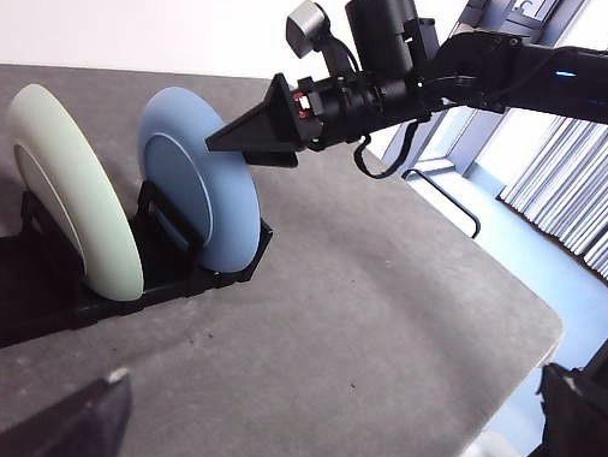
[request] Measure the straight-line distance from the blue plate at [202, 197] to the rack at [16, 289]. Give it in inches. Tell me briefly.
[reply] About 7.3 inches apart.
[request] Measure the straight-line distance from the surface at [201, 195] to the surface at [202, 205]. Give it in inches. Tell me briefly.
[reply] About 0.4 inches apart.
[request] Measure the straight-line distance from the surface at [469, 310] to the surface at [33, 297]. Give it in inches. Tell me briefly.
[reply] About 23.4 inches apart.
